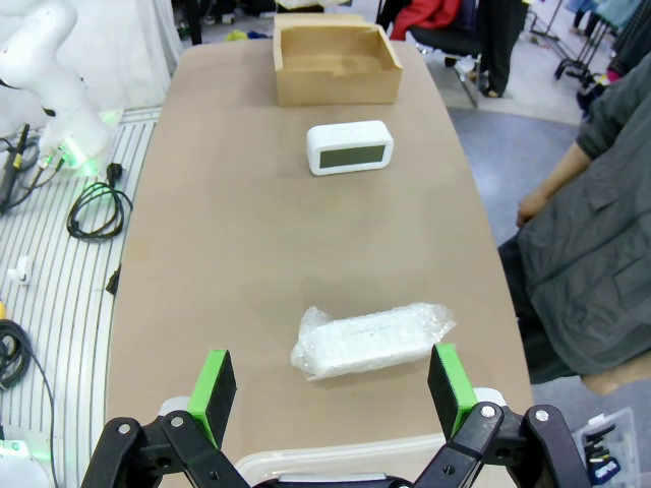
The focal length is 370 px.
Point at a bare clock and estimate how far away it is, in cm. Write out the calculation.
Position in the image: (351, 149)
Edge pixels: (307, 152), (393, 142)
Size in the image = √((393 - 307)² + (152 - 142)²) = 87 px
True size ≈ 14.0 cm
Depth = focal length × true size / size in the image = 370 × 14.0 / 87 = 59.5 cm
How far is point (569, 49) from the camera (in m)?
2.780
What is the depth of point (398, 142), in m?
0.663
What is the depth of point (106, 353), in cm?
57.3
